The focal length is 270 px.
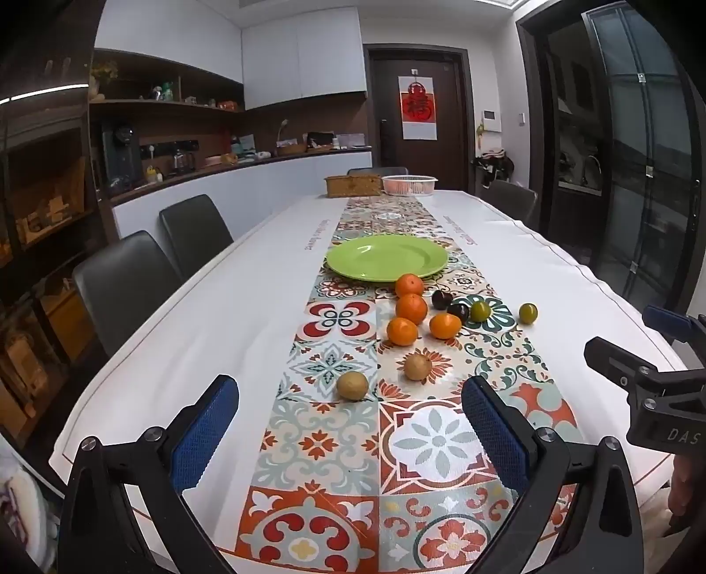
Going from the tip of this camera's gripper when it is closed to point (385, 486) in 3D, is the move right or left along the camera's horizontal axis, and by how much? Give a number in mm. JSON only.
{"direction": "right", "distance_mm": 26}

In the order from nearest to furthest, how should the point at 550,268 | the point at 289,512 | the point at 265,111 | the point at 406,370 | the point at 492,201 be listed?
the point at 289,512 < the point at 406,370 < the point at 550,268 < the point at 492,201 < the point at 265,111

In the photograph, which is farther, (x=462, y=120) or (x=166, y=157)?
(x=462, y=120)

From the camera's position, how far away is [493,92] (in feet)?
5.51

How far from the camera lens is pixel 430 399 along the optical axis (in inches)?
8.97

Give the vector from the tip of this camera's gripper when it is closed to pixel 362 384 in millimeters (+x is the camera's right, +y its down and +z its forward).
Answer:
(11, 39, 99)

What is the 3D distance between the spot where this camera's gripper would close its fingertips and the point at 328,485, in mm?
108

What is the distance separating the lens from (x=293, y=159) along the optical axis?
76.57 inches

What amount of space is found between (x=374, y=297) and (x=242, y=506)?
0.31 m

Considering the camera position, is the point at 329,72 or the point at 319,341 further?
the point at 329,72

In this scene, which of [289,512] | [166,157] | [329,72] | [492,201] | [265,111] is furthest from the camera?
[265,111]

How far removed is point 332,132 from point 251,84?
2.781 ft

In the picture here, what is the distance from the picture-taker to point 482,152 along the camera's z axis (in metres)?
2.01

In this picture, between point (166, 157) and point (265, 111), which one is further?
point (265, 111)

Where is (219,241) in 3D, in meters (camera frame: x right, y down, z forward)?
(-0.626, -0.281, 1.175)

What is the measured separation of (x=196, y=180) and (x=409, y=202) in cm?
105.4

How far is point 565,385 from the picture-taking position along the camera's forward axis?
20.9 cm

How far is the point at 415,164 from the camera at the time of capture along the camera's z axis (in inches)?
91.33

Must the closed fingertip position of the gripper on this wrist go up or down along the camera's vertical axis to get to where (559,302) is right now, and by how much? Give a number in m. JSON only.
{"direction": "up", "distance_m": 0.031}

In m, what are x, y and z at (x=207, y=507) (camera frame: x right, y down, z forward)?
(-0.110, 0.160, 0.142)

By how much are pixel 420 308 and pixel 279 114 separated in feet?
8.01

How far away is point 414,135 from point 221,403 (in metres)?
2.69

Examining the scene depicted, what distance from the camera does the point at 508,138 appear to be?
69.63 inches

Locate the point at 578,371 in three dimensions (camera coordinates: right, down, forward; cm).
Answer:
(25.8, 8.1, 21.8)

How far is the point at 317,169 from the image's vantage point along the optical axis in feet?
6.52

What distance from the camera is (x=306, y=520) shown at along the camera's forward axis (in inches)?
5.52

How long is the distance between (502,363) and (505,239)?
17.81 inches
